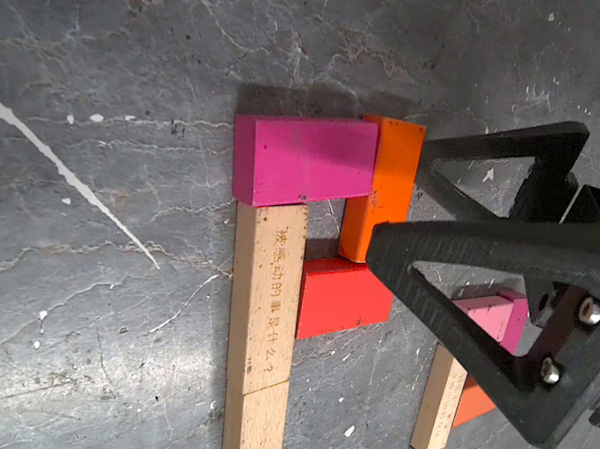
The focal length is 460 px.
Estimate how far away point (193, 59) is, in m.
0.15
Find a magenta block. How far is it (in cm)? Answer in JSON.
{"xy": [304, 159], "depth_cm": 17.2}
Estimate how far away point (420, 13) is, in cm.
20.4
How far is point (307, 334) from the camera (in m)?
0.20
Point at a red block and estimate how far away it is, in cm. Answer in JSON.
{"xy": [339, 296], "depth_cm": 20.9}
